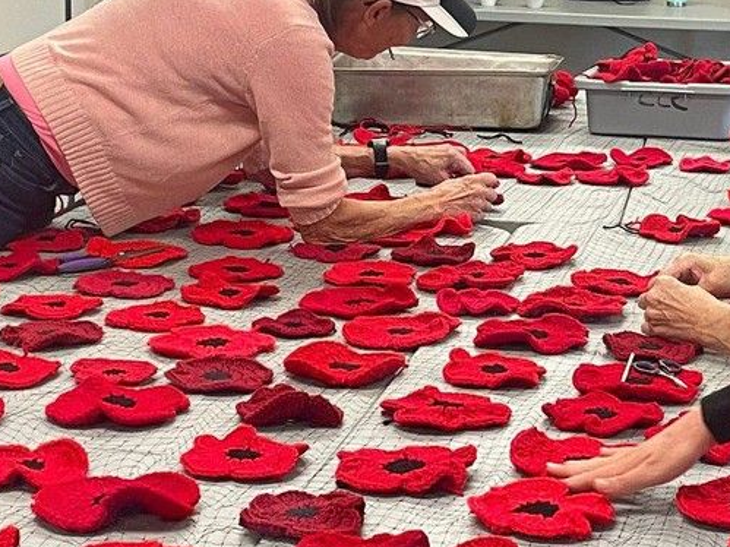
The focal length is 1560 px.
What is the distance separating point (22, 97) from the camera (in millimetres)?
2274

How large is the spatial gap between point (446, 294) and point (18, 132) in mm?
697

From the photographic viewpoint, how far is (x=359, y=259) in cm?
223

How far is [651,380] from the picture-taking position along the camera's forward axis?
168cm

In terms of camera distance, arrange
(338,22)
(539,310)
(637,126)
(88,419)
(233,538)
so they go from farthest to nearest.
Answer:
(637,126)
(338,22)
(539,310)
(88,419)
(233,538)

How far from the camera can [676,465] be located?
137cm

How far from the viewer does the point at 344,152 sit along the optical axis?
2810mm

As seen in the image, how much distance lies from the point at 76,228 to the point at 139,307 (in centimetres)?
47

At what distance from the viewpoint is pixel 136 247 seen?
7.40 ft

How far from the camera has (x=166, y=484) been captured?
135cm

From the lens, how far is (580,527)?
1315 millimetres

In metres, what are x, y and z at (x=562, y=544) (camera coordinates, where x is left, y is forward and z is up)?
(-0.17, 1.31, -0.23)

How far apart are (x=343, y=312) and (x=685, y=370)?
1.45ft

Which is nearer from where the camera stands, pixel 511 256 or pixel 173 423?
pixel 173 423

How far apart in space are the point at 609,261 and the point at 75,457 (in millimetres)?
1007

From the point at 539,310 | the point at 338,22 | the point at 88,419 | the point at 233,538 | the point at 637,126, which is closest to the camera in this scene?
the point at 233,538

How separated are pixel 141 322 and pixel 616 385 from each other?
0.59 metres

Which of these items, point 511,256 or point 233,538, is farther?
point 511,256

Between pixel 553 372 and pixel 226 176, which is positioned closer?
pixel 553 372

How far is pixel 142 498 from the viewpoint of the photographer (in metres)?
1.33

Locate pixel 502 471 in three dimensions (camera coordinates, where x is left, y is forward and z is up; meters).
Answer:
(-0.13, 1.46, -0.19)

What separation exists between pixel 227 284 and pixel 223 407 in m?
0.47

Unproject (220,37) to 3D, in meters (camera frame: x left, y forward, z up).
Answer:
(0.20, 2.20, 0.33)
